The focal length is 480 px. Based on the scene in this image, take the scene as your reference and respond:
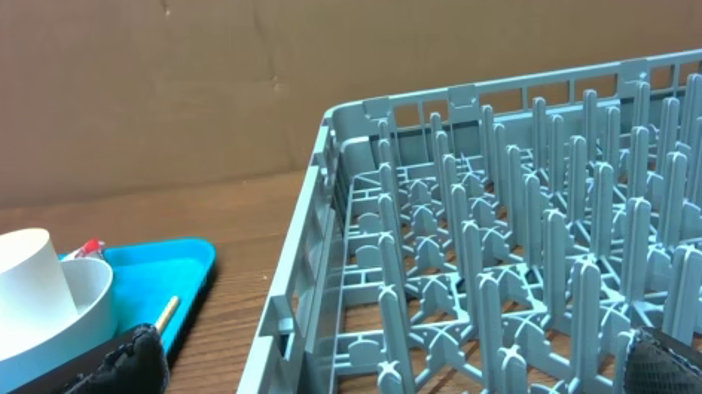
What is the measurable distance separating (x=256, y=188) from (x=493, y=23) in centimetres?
35.7

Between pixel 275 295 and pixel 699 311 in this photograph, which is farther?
pixel 699 311

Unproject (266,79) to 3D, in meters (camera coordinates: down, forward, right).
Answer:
(-0.146, 0.603, -0.102)

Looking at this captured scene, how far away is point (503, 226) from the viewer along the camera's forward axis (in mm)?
409

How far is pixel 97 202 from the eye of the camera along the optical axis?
27.26 inches

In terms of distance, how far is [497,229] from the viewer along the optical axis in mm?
408

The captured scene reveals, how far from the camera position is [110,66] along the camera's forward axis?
613 millimetres

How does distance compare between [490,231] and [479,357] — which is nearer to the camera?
[479,357]

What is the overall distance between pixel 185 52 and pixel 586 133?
0.472 metres

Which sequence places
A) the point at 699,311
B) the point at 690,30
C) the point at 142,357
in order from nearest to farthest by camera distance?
the point at 142,357 → the point at 699,311 → the point at 690,30

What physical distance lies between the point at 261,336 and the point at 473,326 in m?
0.155

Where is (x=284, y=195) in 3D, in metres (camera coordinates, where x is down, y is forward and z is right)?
(-0.003, 0.600, -0.079)

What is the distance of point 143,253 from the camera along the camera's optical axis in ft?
1.674

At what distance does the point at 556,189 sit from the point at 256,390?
353 mm

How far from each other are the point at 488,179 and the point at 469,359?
0.240 metres

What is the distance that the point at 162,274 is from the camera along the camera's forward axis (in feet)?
1.592

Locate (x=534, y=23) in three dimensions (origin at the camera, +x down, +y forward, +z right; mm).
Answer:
(-205, 542, 217)

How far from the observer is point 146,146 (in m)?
0.667

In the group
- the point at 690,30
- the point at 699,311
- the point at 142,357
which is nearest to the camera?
the point at 142,357

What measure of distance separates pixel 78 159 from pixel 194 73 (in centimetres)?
22.1

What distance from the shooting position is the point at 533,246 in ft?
1.186

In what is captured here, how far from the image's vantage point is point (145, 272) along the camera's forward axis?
493 millimetres
